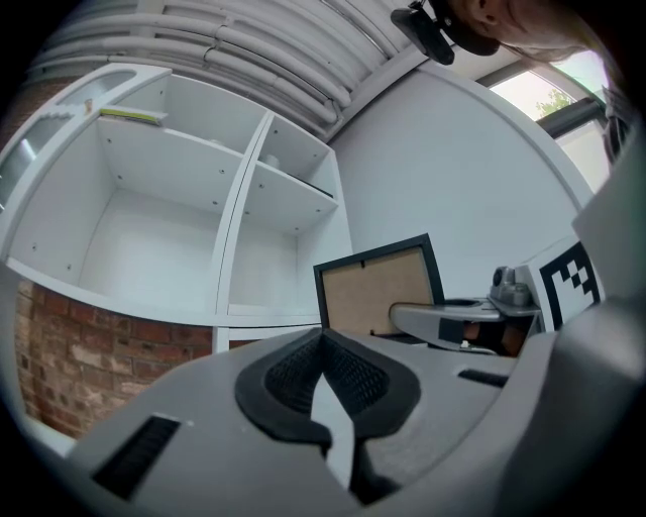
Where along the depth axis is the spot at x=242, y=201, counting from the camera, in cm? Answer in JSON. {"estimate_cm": 24}
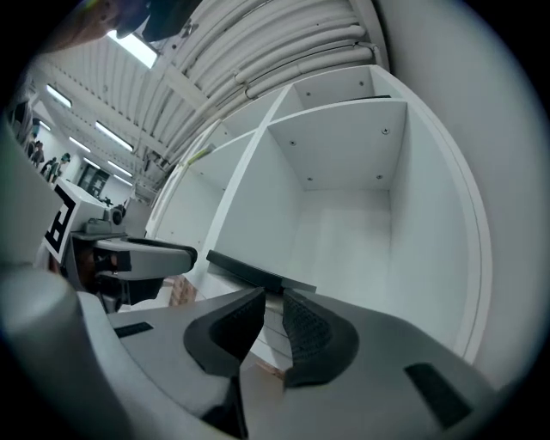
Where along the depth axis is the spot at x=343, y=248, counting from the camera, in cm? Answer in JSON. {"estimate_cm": 30}
